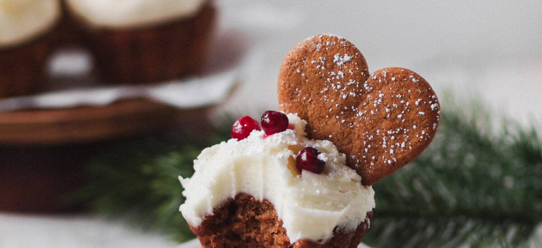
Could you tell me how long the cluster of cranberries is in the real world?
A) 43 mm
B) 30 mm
B) 30 mm
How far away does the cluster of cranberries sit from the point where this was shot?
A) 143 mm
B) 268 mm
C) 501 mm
B) 268 mm
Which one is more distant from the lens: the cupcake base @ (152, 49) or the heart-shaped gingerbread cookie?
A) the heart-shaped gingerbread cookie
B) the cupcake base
B) the cupcake base
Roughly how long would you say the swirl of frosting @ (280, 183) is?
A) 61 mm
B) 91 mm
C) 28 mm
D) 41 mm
A) 61 mm
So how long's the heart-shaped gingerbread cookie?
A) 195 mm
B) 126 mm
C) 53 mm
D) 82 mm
C) 53 mm
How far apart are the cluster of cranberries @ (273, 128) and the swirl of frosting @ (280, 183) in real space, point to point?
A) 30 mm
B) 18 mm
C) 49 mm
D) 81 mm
B) 18 mm
